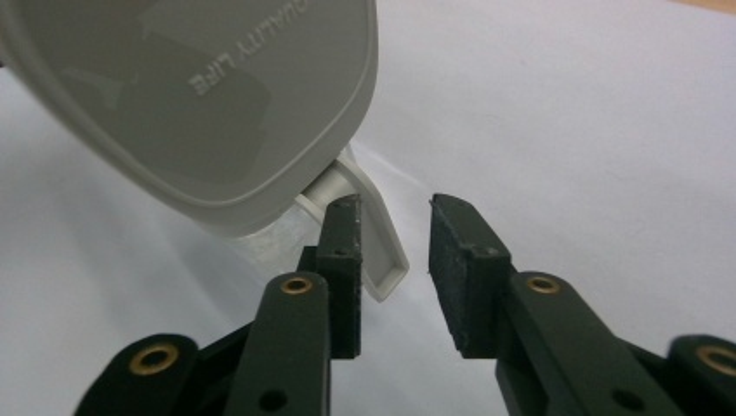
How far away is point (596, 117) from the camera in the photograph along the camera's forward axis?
0.726ft

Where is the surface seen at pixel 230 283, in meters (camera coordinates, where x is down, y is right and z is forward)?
(0.043, -0.078, 0.215)

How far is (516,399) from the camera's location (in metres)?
0.065

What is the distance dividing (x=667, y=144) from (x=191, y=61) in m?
0.233

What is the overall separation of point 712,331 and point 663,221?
0.052 meters

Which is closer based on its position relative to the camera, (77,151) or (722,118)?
(722,118)

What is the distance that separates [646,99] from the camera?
0.220 meters

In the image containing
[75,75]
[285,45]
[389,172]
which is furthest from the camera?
[389,172]

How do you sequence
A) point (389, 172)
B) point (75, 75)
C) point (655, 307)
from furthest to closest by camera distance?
point (389, 172) → point (655, 307) → point (75, 75)

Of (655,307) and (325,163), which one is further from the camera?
(655,307)

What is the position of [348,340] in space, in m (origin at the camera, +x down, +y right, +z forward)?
(0.028, -0.004, 0.078)

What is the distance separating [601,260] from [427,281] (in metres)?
0.081

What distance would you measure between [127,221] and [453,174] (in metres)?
0.222

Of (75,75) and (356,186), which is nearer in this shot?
(75,75)

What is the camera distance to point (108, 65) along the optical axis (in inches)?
2.60

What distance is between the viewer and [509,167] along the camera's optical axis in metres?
0.216

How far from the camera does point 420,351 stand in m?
0.172

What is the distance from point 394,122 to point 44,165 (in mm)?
299

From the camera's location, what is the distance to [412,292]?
7.41 inches

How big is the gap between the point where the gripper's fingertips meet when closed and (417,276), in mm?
87

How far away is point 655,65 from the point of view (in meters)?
0.233

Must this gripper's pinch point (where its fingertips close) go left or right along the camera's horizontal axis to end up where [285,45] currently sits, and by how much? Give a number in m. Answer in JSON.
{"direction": "left", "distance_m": 0.028}

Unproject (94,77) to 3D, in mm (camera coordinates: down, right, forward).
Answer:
(-23, -47, 65)

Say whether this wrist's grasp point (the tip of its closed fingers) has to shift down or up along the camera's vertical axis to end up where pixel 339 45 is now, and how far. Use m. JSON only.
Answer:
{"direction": "up", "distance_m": 0.050}

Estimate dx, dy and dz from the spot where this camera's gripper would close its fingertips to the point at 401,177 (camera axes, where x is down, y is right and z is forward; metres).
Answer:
(-0.025, 0.012, 0.116)

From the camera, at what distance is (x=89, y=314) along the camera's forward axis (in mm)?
225

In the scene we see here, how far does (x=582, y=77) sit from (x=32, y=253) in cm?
39.2
